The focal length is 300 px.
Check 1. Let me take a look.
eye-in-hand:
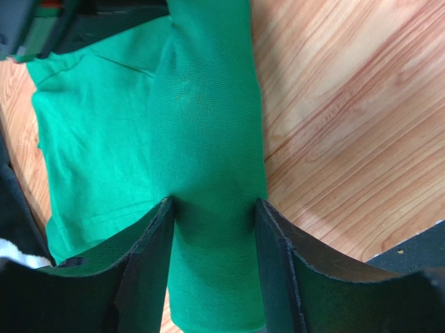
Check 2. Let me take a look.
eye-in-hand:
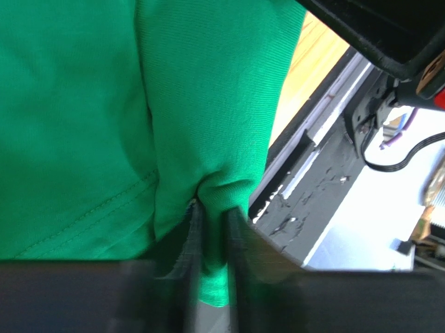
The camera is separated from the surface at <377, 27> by eight centimetres.
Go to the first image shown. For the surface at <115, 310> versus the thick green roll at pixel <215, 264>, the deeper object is the thick green roll at pixel <215, 264>.
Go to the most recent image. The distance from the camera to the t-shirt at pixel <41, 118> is eleven centimetres.
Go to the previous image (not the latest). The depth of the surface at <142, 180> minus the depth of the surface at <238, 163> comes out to seven centimetres.
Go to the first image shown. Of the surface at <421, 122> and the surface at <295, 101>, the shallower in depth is the surface at <421, 122>.
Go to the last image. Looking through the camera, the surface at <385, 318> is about three centimetres away.
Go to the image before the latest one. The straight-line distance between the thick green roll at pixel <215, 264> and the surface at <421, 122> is eleven centimetres.
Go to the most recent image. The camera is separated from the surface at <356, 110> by twenty-nine centimetres.
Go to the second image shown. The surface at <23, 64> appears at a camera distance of ten centimetres.
